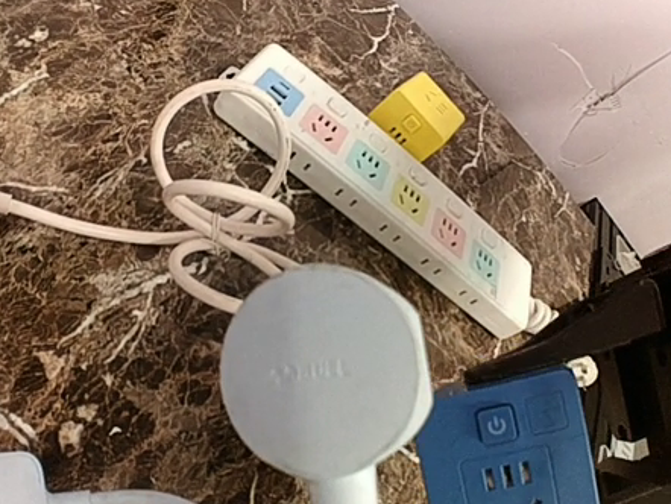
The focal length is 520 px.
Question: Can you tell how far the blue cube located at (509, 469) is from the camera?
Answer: around 15.9 cm

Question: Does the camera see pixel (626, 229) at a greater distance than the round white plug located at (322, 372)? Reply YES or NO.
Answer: YES

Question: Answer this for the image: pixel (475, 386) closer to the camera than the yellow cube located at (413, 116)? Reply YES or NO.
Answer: YES

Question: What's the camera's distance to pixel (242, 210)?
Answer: around 30.5 cm

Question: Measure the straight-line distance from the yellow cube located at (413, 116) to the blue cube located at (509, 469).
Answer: around 30.5 cm

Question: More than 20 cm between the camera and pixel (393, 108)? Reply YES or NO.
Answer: YES

